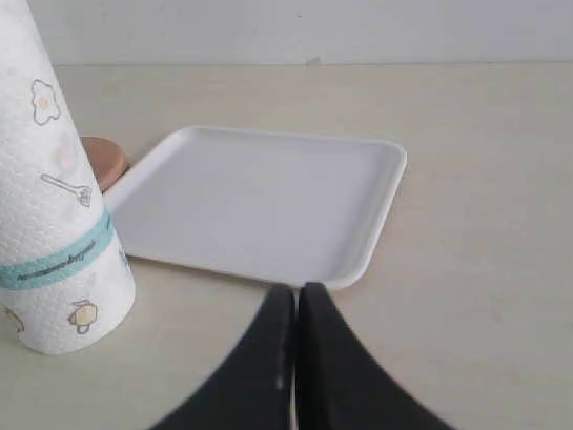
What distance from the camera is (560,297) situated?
33.6 centimetres

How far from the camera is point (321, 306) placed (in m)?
0.105

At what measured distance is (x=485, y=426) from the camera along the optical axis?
10.98 inches

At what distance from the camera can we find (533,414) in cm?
28.0

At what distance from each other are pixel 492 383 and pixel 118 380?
0.739ft

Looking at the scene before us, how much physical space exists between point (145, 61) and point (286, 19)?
24.4 cm

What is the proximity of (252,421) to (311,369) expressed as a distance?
0.020m

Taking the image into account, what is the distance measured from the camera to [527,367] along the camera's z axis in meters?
0.301

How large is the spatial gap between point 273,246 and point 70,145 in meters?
0.170

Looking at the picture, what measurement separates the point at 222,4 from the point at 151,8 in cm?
11.1

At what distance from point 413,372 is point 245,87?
1.537 feet

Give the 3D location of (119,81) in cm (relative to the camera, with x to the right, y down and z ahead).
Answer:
(-24.5, -19.6, 76.0)

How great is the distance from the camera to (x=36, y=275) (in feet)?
1.058

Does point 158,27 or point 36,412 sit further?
point 158,27

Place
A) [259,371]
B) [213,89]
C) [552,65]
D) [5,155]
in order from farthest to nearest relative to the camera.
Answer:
[213,89] > [552,65] > [5,155] > [259,371]

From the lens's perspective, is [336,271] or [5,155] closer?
[5,155]

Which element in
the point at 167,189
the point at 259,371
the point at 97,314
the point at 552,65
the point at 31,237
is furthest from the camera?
the point at 552,65

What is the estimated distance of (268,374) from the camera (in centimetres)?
8.1

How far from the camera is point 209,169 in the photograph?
0.519 metres

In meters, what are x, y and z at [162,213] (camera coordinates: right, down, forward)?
(-0.111, -0.001, 0.471)

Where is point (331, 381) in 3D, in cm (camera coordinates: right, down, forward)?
(0.7, 2.5, 7.9)

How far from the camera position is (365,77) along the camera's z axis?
651 mm
